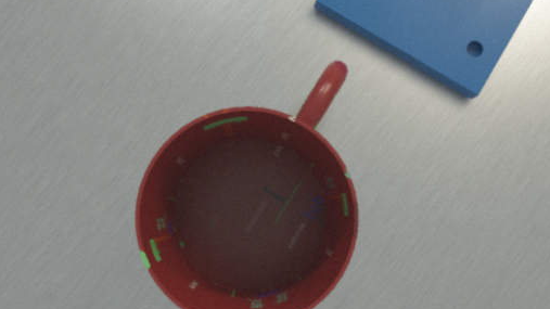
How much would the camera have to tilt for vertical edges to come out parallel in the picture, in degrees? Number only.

84

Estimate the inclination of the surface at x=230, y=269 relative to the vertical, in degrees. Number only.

90

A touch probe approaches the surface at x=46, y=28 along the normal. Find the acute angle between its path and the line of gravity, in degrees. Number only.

0

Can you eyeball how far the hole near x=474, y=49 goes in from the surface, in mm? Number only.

5

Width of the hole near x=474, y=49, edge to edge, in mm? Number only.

9

